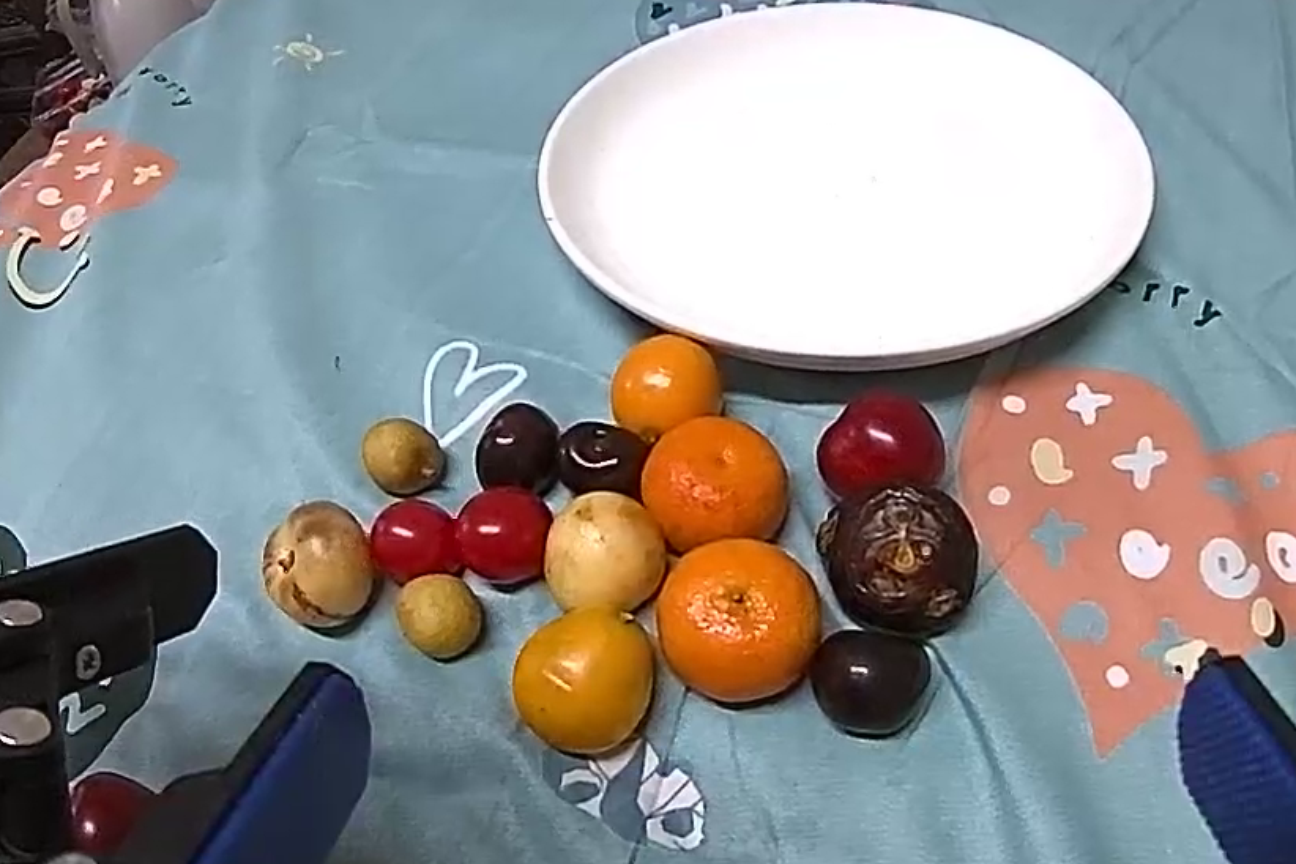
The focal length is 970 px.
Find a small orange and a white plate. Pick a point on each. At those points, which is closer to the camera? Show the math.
Small orange: at (735, 614), depth: about 25.2 cm
White plate: at (806, 186), depth: about 41.9 cm
Compare the depths: 25.2 < 41.9
Closer to the camera: small orange
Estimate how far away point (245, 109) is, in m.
0.498
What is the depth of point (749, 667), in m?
0.251
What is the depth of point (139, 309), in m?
0.389
